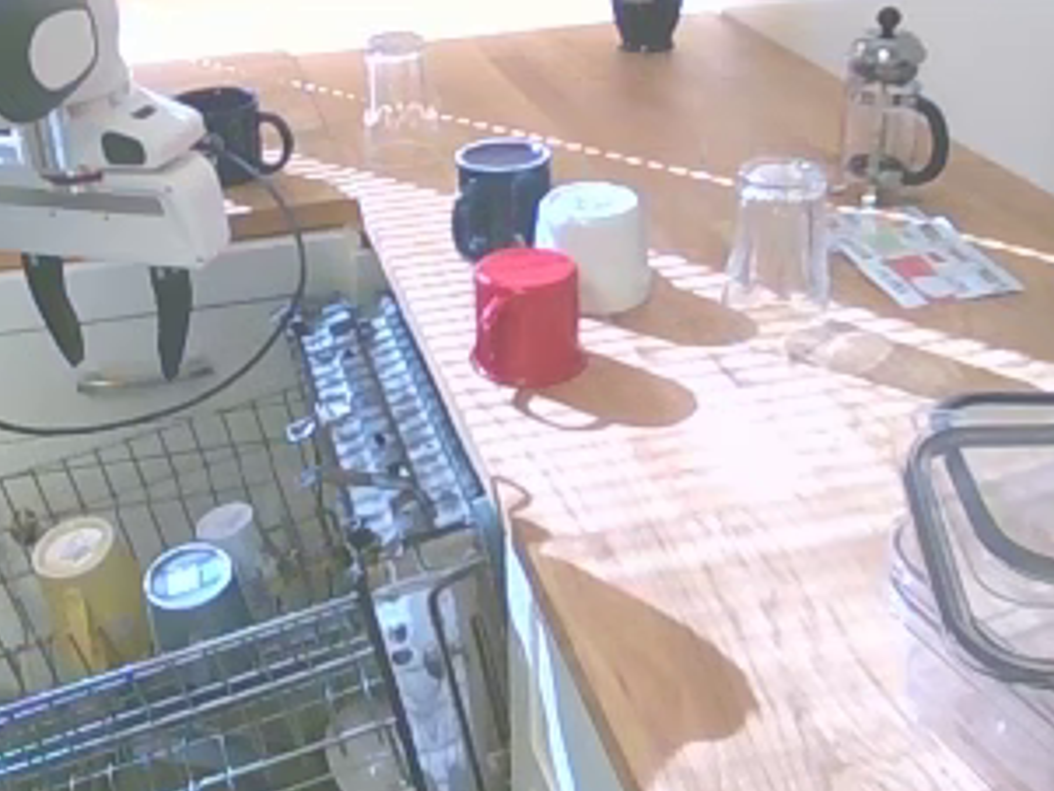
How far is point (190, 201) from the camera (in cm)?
93.0
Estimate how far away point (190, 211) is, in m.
0.931
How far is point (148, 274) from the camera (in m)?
0.981
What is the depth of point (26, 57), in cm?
81.6
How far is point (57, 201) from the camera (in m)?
0.979
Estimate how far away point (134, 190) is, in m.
0.949
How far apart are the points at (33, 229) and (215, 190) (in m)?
0.145
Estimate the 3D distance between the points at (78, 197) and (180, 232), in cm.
8.4
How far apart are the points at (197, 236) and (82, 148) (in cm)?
9.7
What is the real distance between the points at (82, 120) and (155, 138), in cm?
5.2
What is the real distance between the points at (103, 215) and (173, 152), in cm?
8.2
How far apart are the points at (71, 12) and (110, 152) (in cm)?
10.7
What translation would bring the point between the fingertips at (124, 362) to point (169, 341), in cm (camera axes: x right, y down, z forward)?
4.2, -1.9, -4.1
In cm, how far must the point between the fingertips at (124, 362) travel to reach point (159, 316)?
6.9
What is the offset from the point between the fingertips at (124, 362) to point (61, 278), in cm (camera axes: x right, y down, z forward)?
-4.4, -6.4, -1.5
